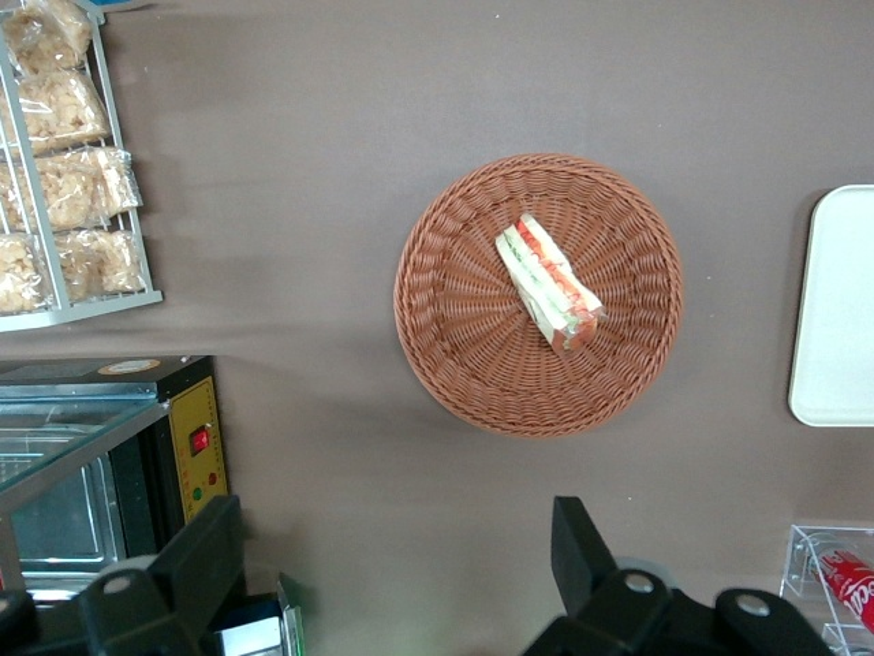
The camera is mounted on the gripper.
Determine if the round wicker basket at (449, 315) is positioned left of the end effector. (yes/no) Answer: no
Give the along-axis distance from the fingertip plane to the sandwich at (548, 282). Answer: Close to 13.5 in.
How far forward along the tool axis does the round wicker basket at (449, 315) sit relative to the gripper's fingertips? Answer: 17.3 in or so.
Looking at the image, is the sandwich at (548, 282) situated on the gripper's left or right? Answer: For the sandwich at (548, 282), it's right.
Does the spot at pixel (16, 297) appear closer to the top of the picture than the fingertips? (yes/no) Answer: Yes.
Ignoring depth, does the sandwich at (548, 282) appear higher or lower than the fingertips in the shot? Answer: In the shot, the sandwich at (548, 282) appears higher than the fingertips.
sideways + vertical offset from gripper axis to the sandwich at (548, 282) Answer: It's 4.5 in right and 1.8 in up.
